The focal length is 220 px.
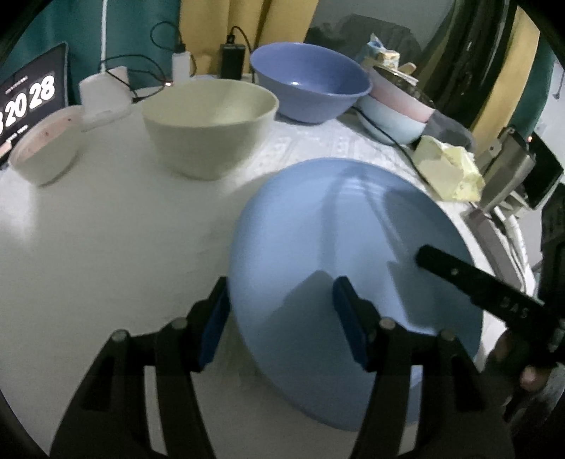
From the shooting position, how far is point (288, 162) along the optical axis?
223mm

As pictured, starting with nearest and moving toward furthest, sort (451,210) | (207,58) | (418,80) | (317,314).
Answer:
(317,314) → (451,210) → (207,58) → (418,80)

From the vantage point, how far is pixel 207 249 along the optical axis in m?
0.146

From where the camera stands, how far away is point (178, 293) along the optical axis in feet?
0.404

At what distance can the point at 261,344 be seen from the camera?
0.087 metres

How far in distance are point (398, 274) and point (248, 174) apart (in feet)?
0.516

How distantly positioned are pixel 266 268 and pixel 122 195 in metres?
0.152

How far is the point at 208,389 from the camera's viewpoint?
9.2 cm

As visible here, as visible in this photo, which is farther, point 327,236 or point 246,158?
point 246,158

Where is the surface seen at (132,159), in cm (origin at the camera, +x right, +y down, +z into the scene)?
(-16.1, -7.4, 18.5)

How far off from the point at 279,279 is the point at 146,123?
0.152 metres

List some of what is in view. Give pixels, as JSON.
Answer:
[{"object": "blue-violet bowl", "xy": [310, 86]}, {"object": "small pink-rimmed bowl", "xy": [44, 148]}, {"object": "cream bowl", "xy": [210, 123]}]

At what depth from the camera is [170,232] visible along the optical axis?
0.484 feet

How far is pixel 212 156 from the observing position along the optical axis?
0.151 m

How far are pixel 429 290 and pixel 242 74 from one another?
391 millimetres

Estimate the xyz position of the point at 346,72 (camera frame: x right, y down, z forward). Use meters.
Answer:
(0.102, -0.244, 0.263)

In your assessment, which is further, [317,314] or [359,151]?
[359,151]

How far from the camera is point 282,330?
0.323ft
